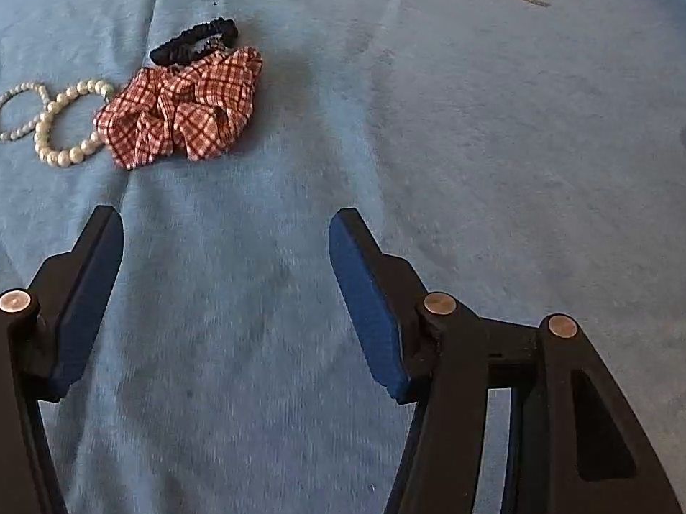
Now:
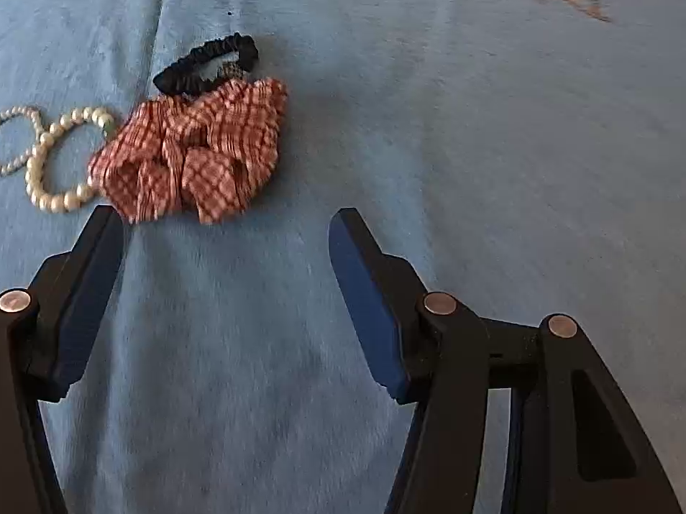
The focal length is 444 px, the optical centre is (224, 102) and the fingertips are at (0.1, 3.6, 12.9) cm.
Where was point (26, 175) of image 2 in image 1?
[35, 137]
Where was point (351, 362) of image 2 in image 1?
[315, 269]
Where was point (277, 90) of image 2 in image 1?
[253, 57]
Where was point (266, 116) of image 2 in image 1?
[243, 75]
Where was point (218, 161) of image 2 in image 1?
[204, 110]
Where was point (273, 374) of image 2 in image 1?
[249, 285]
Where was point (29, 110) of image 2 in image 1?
[36, 85]
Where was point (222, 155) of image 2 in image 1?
[207, 105]
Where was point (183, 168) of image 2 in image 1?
[174, 115]
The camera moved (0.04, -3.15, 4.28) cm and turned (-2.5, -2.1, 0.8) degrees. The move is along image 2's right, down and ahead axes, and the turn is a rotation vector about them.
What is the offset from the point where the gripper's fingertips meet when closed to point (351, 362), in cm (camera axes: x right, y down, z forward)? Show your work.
Match in image 1: (315, 269)
Lens distortion: too large to triangulate
Depth ≈ 13.8 cm
Right of the camera ≈ 4.7 cm
Down from the camera ≈ 9.6 cm
From the fingertips = (right, down, depth) - fingertips = (4.7, 9.6, 13.8) - (0.1, 3.6, 12.9) = (4.6, 6.0, 0.9) cm
Is that point where the fingertips would close? no
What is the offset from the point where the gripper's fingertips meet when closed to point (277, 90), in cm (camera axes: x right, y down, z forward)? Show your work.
Match in image 1: (253, 57)
Lens distortion: small
Without the rotation = (253, 57) rotated by (2.5, 2.1, -0.8) degrees = (269, 37)
Disparity in y = 37 - 90 = -53 px
Pixels from centre = 37 - 102 = -65 px
Depth = (focal length × move down - pixels from centre × move ahead) / disparity = (444 × (-3.15) - (-65) × 4.28) / (-53) = (-1398.6 - (-278.2)) / (-53) = -1120.4 / (-53) = 21.1 cm
Right of the camera = (x - centre x) × depth / focal length = (277 - 224) × 21.1 / 444 = 2.5 cm
Down from the camera = (y - centre y) × depth / focal length = (90 - 102) × 21.1 / 444 = -0.6 cm
From the fingertips = (right, down, depth) - fingertips = (2.5, -0.6, 21.1) - (0.1, 3.6, 12.9) = (2.4, -4.2, 8.2) cm
Is that point where the fingertips would close? no
